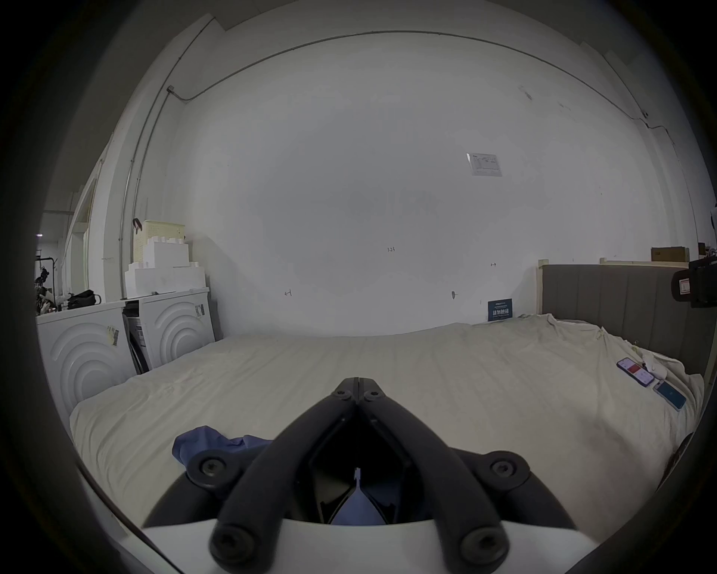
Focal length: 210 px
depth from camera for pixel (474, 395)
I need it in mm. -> Approx. 455 millimeters.
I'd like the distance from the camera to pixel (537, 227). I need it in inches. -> Approx. 40 inches.
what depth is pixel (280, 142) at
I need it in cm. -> Approx. 119 centimeters.
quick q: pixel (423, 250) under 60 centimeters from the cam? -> No.
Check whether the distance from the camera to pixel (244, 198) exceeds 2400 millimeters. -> No.
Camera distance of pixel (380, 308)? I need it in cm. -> Approx. 119 centimeters.
